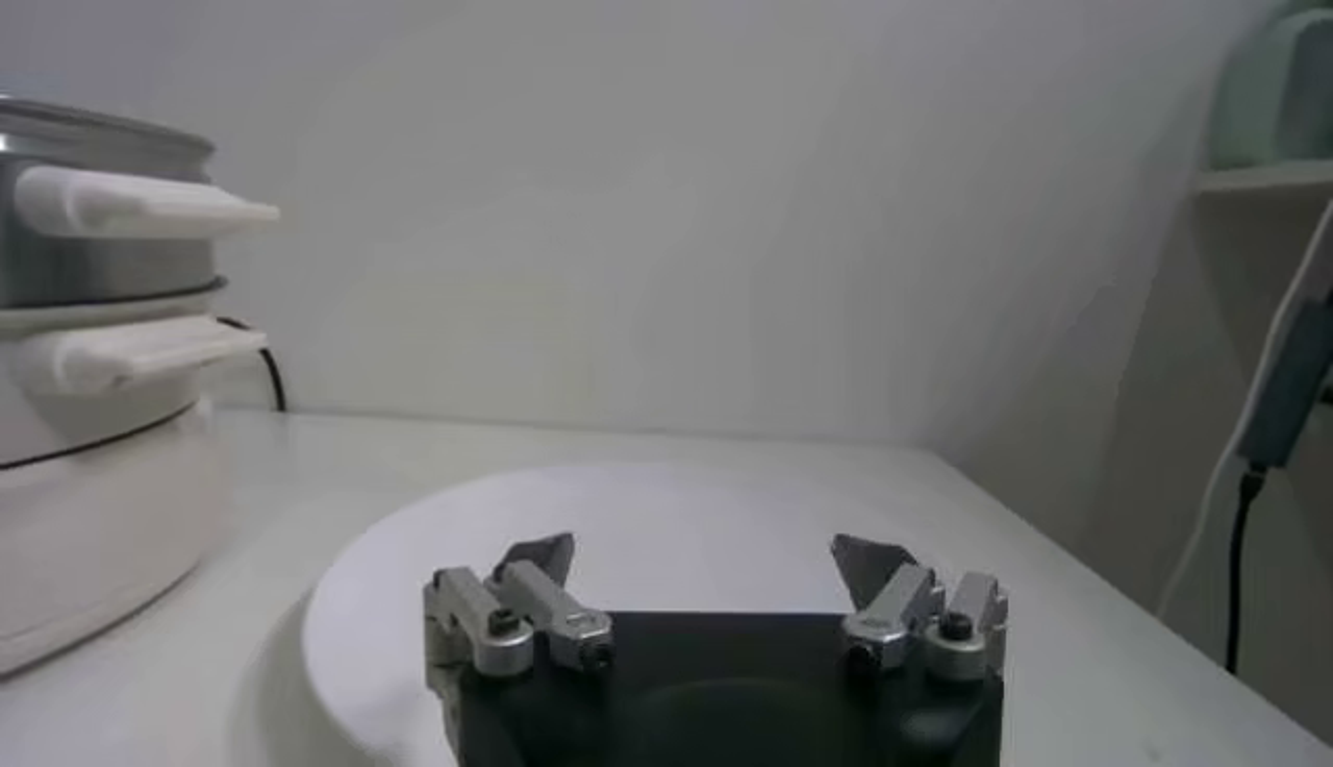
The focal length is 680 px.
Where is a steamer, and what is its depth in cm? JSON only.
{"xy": [103, 211], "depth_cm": 24.5}
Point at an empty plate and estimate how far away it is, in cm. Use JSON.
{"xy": [625, 542], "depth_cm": 42.3}
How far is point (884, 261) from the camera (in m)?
0.632
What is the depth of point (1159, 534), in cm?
71.8
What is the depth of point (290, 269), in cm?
61.1
